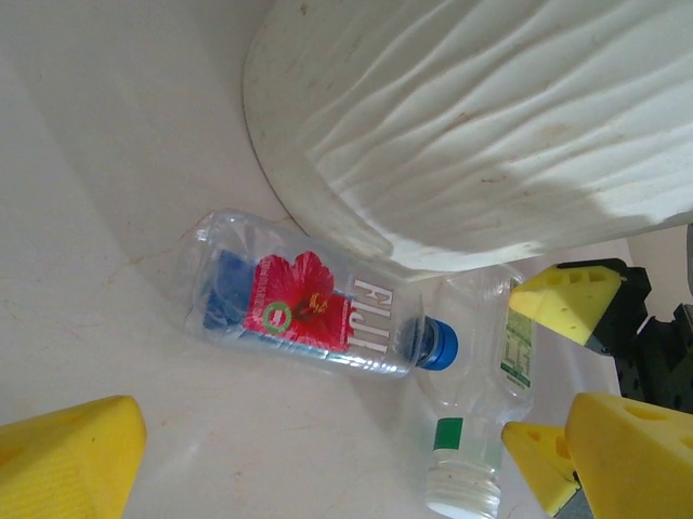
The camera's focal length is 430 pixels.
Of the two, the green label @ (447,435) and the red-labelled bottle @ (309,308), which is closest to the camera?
the red-labelled bottle

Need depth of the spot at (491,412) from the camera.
approximately 9.9 inches

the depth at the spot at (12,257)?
approximately 6.4 inches

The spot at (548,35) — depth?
approximately 4.7 inches

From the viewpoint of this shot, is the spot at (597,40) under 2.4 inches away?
nope

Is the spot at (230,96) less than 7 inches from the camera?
nope

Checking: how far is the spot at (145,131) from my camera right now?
approximately 8.3 inches

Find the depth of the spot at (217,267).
approximately 6.6 inches

